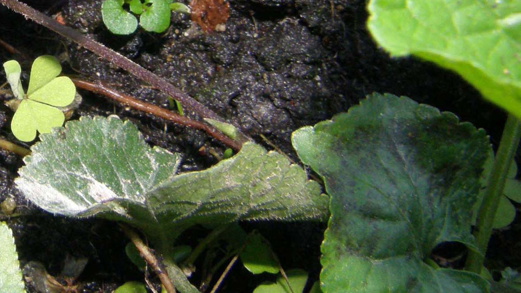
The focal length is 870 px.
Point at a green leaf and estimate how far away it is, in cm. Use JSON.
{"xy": [154, 187], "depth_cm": 9.3}
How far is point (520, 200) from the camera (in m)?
0.105
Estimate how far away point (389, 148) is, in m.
0.094
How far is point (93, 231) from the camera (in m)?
0.106
